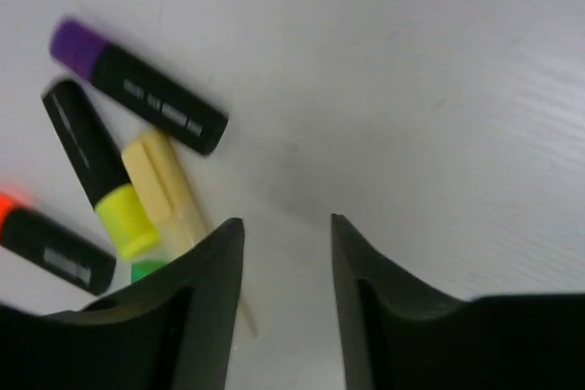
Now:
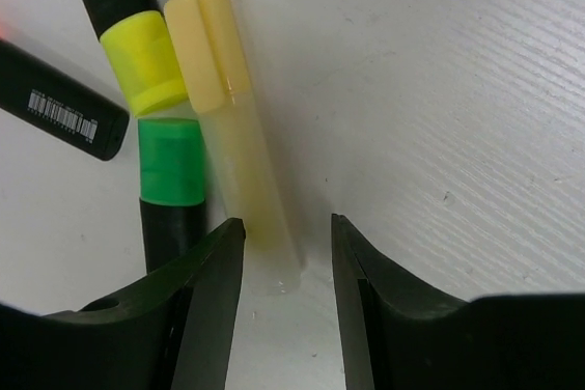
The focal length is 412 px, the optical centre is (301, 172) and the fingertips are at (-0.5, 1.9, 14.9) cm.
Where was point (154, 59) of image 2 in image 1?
[133, 218]
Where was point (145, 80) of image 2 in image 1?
[128, 235]
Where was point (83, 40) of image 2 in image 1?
[87, 221]
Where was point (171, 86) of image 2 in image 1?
[147, 237]
